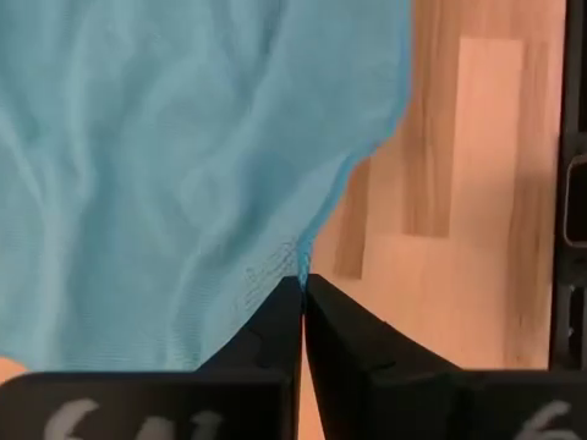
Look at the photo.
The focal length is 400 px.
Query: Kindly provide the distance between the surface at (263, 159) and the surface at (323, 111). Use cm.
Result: I'd say 4.2 cm.
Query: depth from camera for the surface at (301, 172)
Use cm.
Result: Roughly 21.4 cm.
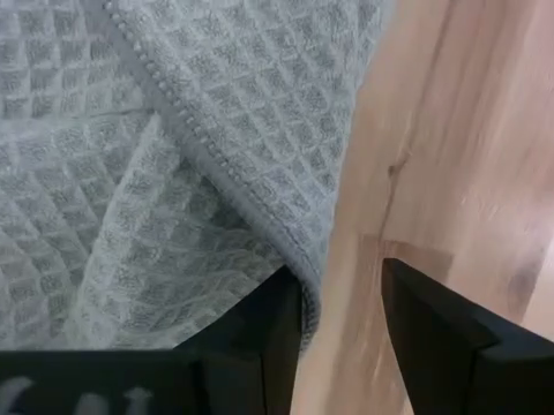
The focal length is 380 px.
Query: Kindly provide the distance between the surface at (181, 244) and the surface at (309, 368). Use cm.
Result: I'd say 6.4 cm.
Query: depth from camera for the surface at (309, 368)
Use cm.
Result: Roughly 13.1 cm.
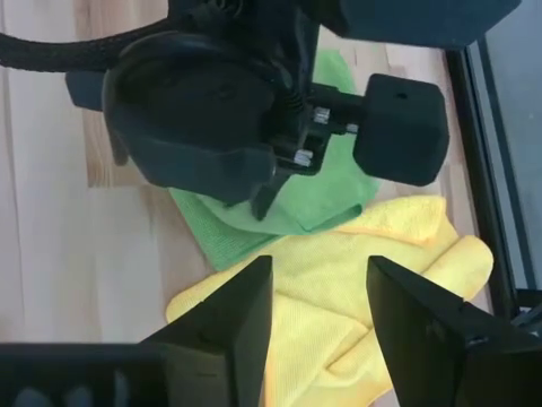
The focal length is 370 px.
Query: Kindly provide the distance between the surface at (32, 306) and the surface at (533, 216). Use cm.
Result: I'd say 210.9 cm.
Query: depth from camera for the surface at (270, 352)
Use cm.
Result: Roughly 28.8 cm.
